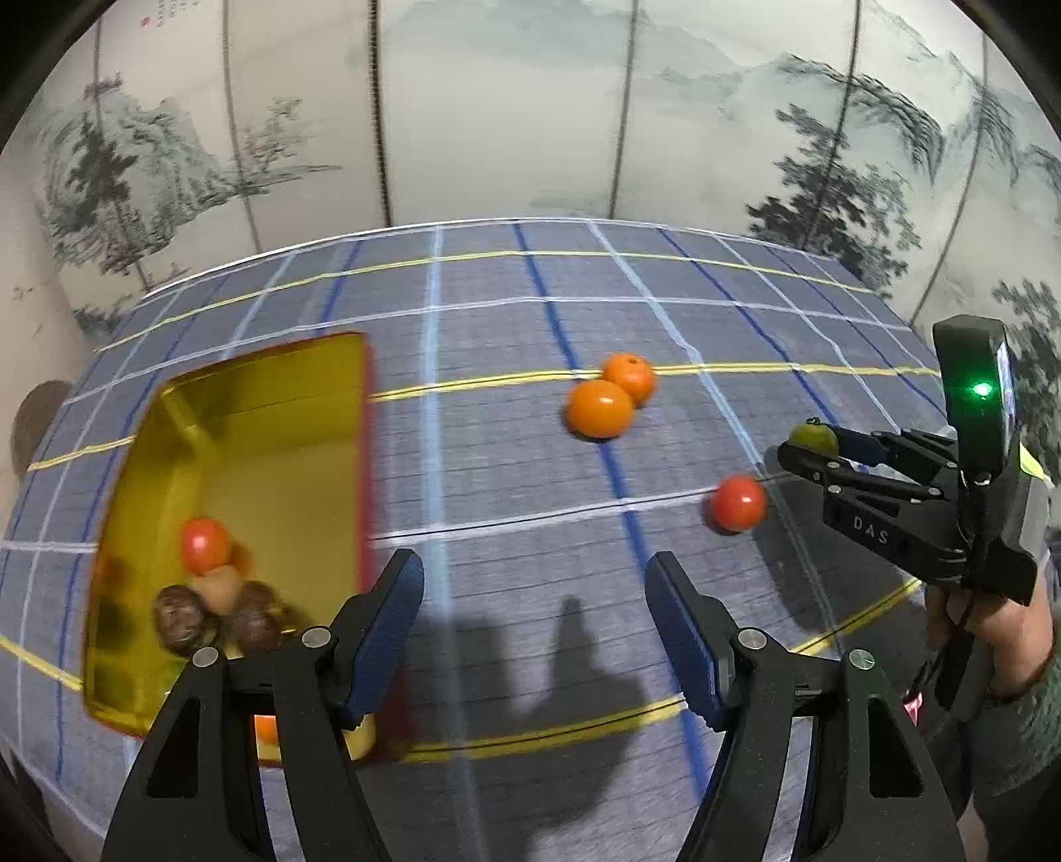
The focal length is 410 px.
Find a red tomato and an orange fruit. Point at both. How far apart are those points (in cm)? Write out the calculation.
Red tomato: at (738, 504), depth ≈ 19.3 cm
Orange fruit: at (598, 411), depth ≈ 22.9 cm
Offset across the image ≈ 8.7 cm
Depth offset = 22.9 - 19.3 = 3.6 cm
Total distance = √(offset across the image² + depth offset²) = √(8.7² + 3.6²) = 9.4 cm
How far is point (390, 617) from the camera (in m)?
0.087
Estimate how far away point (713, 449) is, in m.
0.246
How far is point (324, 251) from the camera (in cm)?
43.5
